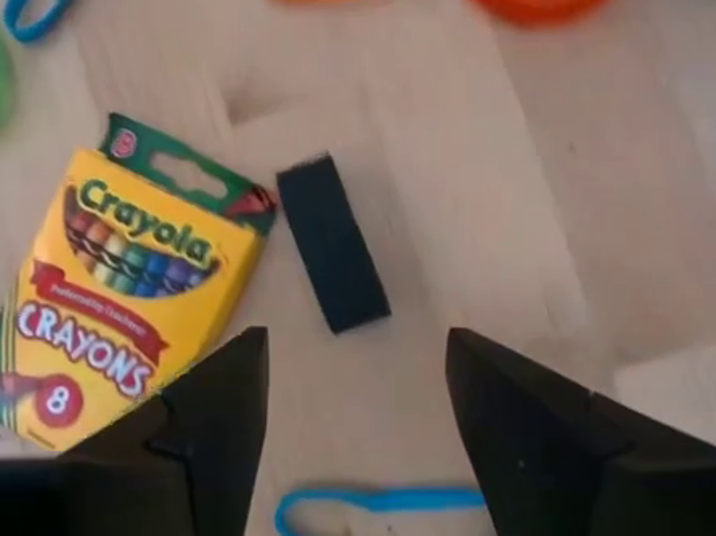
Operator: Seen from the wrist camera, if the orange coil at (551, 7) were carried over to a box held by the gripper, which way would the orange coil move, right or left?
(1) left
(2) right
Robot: 1
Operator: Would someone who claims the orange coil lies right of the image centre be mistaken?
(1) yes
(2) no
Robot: 2
